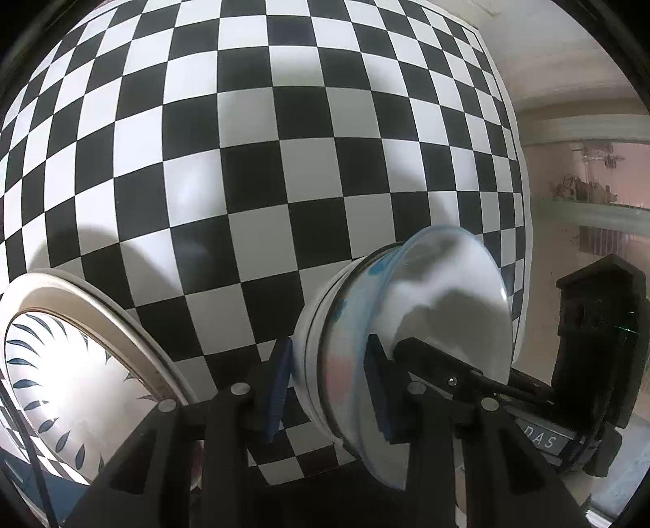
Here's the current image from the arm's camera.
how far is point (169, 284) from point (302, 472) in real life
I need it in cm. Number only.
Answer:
21.4
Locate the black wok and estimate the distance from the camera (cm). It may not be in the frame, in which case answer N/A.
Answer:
N/A
